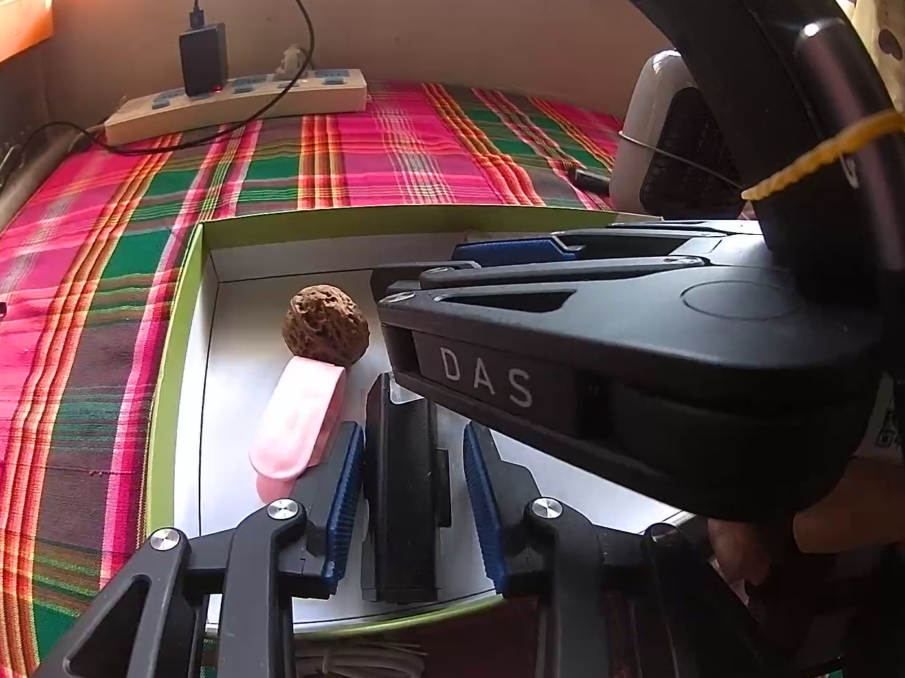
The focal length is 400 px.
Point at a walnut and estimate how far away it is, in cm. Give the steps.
Position in the image: (324, 325)
Edge pixels: (286, 314), (368, 333)
Apparent size = √((368 - 286)² + (333 - 314)²) = 84 px
Physical size ≈ 2.9 cm
Depth = focal length · physical size / apparent size = 400 · 2.9 / 84 = 13.8 cm
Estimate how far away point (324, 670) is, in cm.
7.8
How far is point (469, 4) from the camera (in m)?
0.34
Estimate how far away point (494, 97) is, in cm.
41.1
